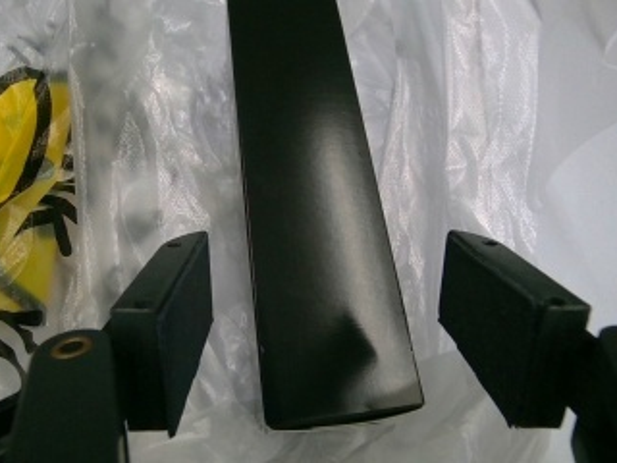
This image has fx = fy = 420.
The long black Oreo box near 317,211 lies at roughly 14.2 centimetres from the camera.
The camera is separated from point 415,369 by 13.0 centimetres.
From the camera's viewpoint, the closer of point 575,199 and point 141,352 is point 141,352.
